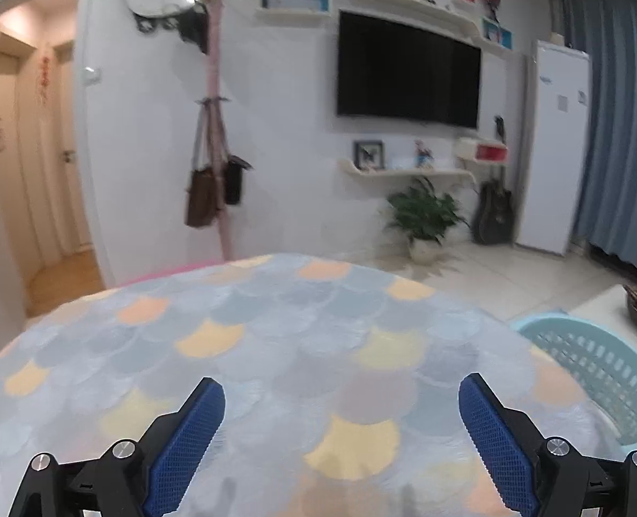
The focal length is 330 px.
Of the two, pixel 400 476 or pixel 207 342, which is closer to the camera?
pixel 400 476

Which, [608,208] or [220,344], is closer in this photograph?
[220,344]

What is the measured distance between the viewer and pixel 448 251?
224.0cm

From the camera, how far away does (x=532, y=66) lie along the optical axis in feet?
6.052

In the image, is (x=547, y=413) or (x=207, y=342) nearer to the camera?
(x=547, y=413)

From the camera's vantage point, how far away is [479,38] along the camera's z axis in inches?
68.15

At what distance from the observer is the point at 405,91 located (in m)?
1.703

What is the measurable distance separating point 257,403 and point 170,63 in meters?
1.645

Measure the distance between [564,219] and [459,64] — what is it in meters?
1.419

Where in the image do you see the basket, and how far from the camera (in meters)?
[605, 360], 0.348 meters

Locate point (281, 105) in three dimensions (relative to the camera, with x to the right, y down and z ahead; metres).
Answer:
(-0.200, -0.792, 1.567)

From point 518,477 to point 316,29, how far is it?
189.9 cm

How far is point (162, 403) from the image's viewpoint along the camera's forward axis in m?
0.195

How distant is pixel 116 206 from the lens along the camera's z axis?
1.431 metres

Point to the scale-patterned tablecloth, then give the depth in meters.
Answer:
(263, 344), 0.252 meters

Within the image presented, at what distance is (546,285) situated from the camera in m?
1.796

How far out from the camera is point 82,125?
3.963 feet

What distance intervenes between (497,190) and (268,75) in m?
1.847

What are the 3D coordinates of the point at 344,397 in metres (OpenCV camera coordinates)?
(0.016, 0.091, 0.202)
